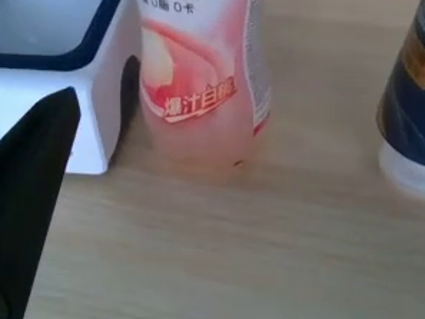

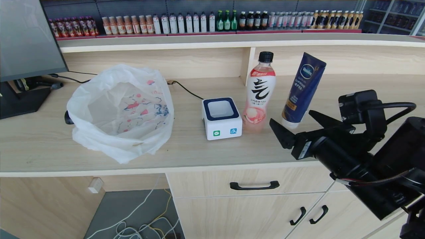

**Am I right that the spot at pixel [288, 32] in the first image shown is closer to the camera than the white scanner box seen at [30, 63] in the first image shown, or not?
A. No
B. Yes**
A.

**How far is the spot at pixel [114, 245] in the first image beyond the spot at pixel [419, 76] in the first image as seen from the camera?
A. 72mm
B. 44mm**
B.

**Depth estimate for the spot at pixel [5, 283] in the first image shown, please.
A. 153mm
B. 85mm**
B.

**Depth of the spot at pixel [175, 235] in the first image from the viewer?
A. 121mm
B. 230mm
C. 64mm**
B.

